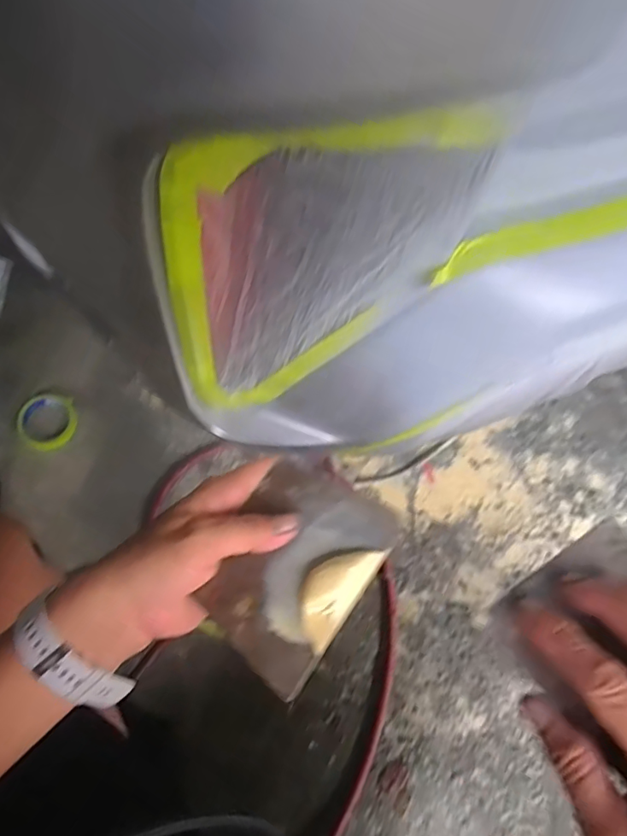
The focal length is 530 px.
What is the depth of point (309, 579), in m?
0.312
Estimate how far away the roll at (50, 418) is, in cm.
89.3
